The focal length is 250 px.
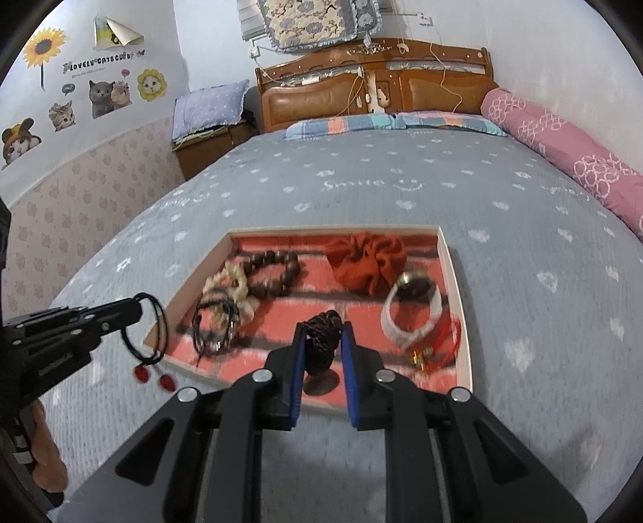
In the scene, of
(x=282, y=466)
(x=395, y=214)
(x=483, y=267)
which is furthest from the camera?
(x=395, y=214)

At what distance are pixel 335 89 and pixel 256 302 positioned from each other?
1.678m

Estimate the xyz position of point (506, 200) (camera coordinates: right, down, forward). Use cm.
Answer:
(39.0, -13.5, 40.5)

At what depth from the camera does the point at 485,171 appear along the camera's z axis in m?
0.549

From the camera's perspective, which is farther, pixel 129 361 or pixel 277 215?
pixel 277 215

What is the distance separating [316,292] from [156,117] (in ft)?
6.729

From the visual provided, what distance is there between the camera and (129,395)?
0.643 feet

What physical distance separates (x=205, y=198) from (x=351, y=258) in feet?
1.870

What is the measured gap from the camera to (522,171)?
0.532 metres

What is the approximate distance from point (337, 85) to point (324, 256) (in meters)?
1.601

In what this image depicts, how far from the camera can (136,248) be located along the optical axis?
496mm

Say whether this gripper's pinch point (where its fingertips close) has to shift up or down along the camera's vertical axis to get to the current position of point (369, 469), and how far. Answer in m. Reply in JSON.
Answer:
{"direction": "down", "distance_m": 0.116}

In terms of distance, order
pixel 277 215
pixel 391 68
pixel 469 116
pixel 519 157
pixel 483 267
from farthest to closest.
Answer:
pixel 391 68
pixel 469 116
pixel 519 157
pixel 277 215
pixel 483 267

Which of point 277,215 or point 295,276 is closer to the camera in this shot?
point 295,276

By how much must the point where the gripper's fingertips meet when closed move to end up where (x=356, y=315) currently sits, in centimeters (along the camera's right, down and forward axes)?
(3.5, 1.8, 12.6)

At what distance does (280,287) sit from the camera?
0.293m

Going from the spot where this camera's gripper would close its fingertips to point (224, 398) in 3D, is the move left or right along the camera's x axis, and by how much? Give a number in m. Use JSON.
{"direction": "left", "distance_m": 0.030}

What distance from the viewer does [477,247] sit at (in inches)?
12.23

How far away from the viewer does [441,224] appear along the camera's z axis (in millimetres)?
370

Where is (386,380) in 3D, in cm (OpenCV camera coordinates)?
(2.1, 3.8, 7.2)

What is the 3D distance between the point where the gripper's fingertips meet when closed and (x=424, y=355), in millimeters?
124

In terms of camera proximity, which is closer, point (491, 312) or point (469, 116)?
point (491, 312)

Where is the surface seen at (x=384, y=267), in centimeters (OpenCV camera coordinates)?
(6.6, 0.4, 25.6)

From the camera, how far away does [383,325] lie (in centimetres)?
22.0

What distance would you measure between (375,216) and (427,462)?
1.328ft

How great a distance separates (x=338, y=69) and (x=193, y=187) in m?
1.377

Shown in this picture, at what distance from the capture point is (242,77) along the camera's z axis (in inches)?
59.90
